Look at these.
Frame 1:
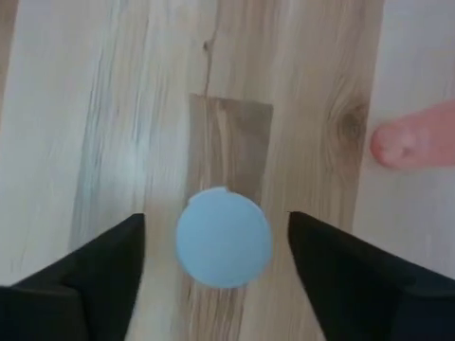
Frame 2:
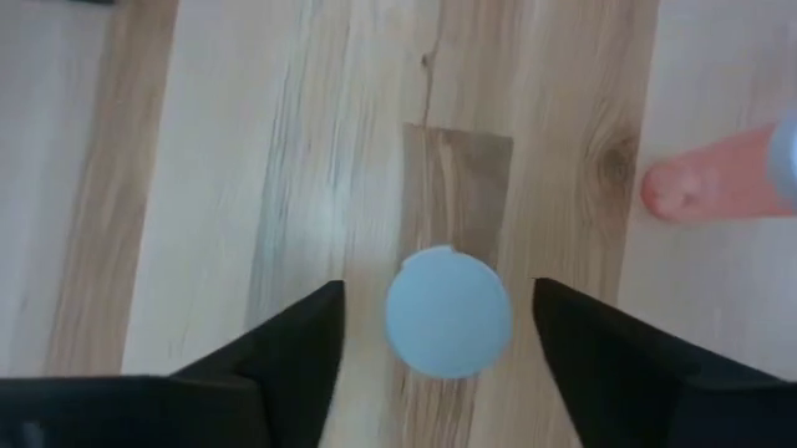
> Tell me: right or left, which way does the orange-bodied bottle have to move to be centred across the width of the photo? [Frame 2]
left
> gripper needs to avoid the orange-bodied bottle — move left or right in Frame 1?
left
